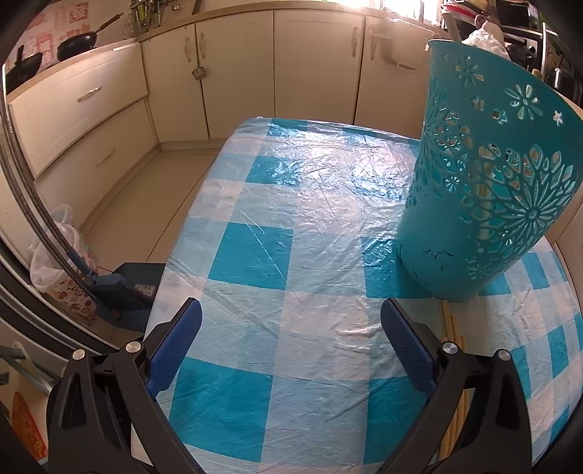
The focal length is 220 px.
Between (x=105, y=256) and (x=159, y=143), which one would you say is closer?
(x=105, y=256)

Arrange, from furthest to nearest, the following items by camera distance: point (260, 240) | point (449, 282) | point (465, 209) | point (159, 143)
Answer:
1. point (159, 143)
2. point (260, 240)
3. point (449, 282)
4. point (465, 209)

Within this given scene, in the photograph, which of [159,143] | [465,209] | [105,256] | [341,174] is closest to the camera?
[465,209]

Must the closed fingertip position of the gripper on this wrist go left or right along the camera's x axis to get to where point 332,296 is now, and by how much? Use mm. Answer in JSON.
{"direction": "right", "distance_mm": 29}

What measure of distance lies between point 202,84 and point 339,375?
1.174 m

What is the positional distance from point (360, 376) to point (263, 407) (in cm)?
5.7

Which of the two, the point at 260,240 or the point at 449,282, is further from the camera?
the point at 260,240

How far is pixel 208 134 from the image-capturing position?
1060mm

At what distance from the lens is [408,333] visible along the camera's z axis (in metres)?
0.078

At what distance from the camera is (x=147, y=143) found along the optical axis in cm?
101.1

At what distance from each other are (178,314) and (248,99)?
1057 mm

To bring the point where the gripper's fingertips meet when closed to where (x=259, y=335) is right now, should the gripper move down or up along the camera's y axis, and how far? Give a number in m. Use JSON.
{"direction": "down", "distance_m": 0.024}

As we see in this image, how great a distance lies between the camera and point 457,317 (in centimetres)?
12.6

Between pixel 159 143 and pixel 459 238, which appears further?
pixel 159 143

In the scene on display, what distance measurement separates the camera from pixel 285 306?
0.452 ft

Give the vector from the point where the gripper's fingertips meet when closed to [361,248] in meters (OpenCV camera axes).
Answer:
(0.057, -0.026, 0.040)

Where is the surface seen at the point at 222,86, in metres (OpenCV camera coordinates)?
(-0.313, -0.700, 0.843)

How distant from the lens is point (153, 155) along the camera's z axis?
1108 mm

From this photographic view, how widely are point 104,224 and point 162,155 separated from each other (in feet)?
1.838

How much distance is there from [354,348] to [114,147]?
1211 mm

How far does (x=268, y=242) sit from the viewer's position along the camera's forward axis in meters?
0.172

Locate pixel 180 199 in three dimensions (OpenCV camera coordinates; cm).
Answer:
(-46.4, -16.0, 86.6)

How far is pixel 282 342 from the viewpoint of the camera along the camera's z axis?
122 mm

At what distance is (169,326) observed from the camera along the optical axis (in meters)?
0.080

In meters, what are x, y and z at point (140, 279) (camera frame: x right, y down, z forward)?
(-0.478, 0.138, 0.592)

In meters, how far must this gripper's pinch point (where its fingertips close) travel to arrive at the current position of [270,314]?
0.018

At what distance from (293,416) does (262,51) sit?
107.8cm
